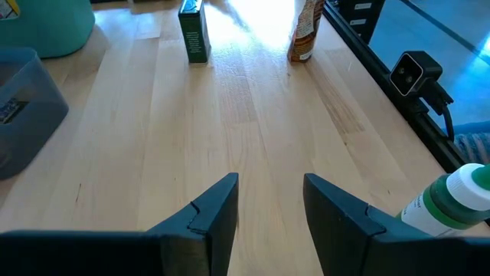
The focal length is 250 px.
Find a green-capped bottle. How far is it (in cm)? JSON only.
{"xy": [449, 208], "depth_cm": 16.5}
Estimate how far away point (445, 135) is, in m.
0.30
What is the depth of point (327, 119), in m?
0.32
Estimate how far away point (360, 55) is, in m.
0.41
